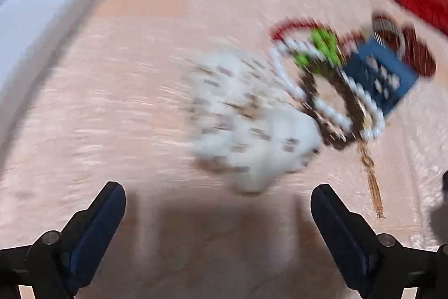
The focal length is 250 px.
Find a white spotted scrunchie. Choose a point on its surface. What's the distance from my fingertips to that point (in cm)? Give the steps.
Where the fingertips would meet: pixel (216, 187), depth: about 13.1 cm
White spotted scrunchie: pixel (254, 124), depth: about 13.2 cm
Ahead = object depth - fingertip depth = 13.2 - 13.1 = 0.1 cm
Right of the fingertips: about 2.0 cm
Down from the fingertips: about -3.3 cm
Distance = sqrt(ahead^2 + right^2 + down^2) = sqrt(0.1^2 + 2.0^2 + (-3.3)^2) = 3.9 cm
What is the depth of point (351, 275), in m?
0.066
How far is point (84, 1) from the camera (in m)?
0.217
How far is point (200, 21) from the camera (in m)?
0.236
